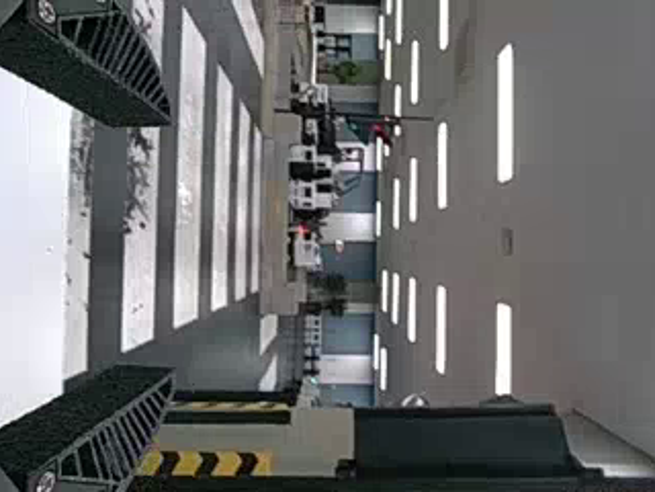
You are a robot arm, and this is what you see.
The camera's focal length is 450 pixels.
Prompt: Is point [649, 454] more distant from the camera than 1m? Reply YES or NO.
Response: YES

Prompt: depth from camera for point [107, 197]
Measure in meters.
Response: 2.15m

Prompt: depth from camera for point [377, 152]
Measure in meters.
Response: 13.98m

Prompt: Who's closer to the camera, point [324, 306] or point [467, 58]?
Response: Point [467, 58]

